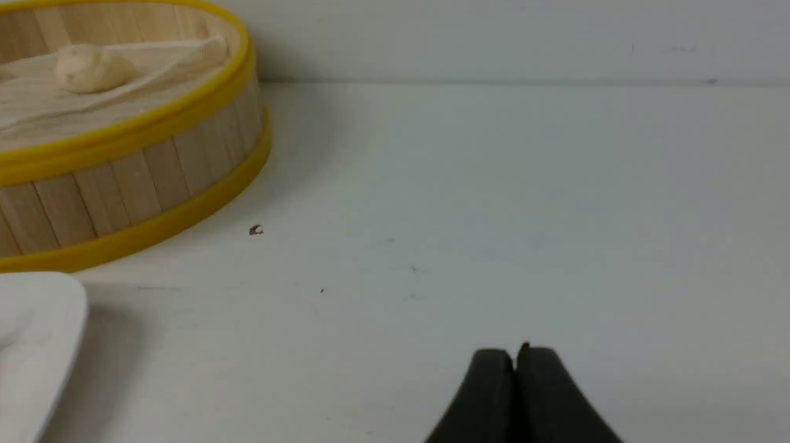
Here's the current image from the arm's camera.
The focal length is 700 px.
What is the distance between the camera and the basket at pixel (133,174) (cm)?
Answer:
38 centimeters
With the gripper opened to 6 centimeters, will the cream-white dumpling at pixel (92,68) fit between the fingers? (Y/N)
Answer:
Y
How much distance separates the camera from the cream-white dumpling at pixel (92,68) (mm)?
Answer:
501 millimeters
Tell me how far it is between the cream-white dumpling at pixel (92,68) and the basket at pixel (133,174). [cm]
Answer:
17 centimeters
